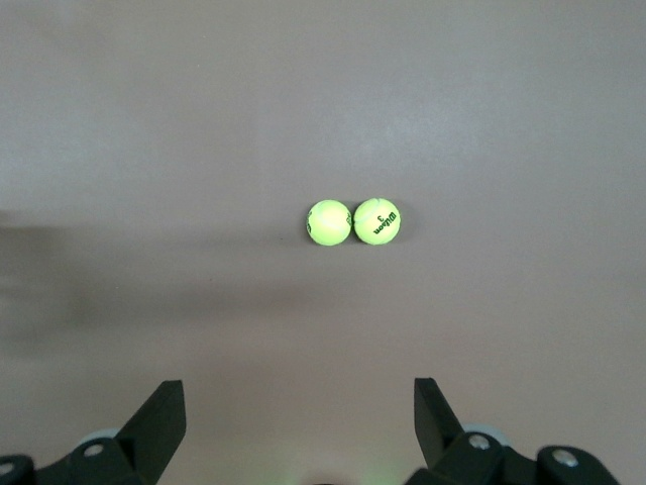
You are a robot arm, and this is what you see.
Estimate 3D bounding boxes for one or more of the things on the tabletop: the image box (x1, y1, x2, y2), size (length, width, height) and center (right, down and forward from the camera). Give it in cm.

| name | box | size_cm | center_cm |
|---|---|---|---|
| yellow tennis ball | [307, 200, 352, 246] | [6.2, 6.2, 6.2] | [1.2, -3.2, 58.7] |

